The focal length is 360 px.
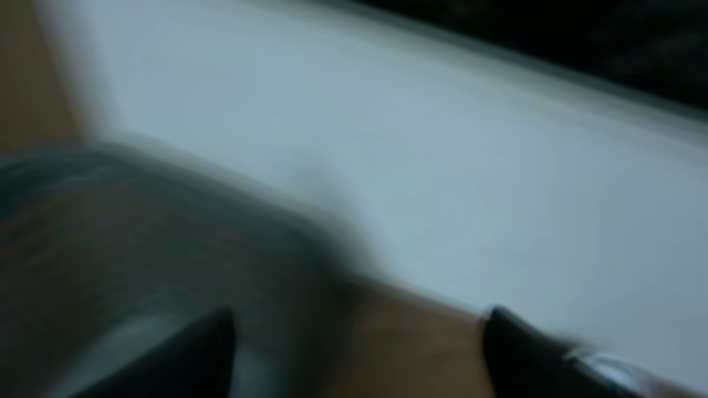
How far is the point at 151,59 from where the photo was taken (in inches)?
17.33

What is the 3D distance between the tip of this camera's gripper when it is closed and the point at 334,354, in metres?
0.442

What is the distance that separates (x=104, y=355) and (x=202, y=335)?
461 millimetres

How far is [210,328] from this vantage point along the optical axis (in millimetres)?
88

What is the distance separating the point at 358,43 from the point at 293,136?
146 millimetres

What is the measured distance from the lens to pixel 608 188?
1.223 ft

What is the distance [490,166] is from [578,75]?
4.71 inches

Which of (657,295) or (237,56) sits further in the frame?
(657,295)

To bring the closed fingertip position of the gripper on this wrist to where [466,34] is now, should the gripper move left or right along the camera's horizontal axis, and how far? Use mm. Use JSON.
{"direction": "right", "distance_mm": 110}

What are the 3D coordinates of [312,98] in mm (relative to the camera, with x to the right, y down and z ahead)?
(-50, -115, 412)

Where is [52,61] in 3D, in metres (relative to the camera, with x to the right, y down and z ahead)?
(-0.431, -0.196, 0.504)

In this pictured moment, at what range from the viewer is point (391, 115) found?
1.301ft

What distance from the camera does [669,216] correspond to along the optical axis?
372 millimetres

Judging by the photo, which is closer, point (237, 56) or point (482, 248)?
point (237, 56)

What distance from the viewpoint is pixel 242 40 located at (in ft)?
1.286

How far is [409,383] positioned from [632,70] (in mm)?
444

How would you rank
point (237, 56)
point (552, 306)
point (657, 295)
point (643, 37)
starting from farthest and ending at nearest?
point (552, 306) > point (657, 295) > point (237, 56) > point (643, 37)

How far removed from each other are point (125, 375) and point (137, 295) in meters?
0.453

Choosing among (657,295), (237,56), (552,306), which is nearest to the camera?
(237,56)

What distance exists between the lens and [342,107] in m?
0.409

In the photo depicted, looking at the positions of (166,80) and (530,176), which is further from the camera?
(166,80)

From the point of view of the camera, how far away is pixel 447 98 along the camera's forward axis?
369 millimetres

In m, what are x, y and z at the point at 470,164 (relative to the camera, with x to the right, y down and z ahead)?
(0.129, -0.039, 0.404)

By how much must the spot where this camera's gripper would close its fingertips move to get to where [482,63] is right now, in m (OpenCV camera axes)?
(0.123, -0.164, 0.248)

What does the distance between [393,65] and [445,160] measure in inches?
4.77

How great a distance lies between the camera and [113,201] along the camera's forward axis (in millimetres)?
353

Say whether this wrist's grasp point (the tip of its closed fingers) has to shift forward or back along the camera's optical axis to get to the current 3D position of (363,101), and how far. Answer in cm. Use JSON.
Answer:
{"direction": "forward", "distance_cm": 30.1}
